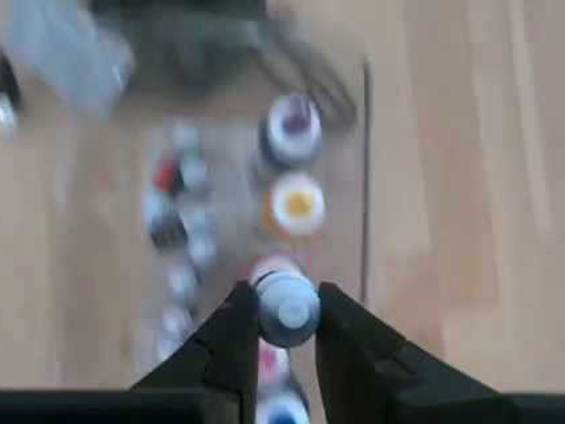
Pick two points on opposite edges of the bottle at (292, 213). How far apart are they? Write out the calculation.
Actual size ≈ 3.4 cm
Endpoints: (292, 173), (292, 238)
Size in pixels = 238 − 173 = 65 px
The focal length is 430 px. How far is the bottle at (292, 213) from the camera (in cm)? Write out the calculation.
Distance from the camera = focal length × actual size / size in pixels = 430 × 3.4 / 65 = 22.5 cm
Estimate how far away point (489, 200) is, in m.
0.323
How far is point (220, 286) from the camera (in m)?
0.316
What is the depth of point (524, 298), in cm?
31.9
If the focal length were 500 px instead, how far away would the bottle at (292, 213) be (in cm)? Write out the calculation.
Distance from the camera = focal length × actual size / size in pixels = 500 × 3.4 / 65 = 26.2 cm
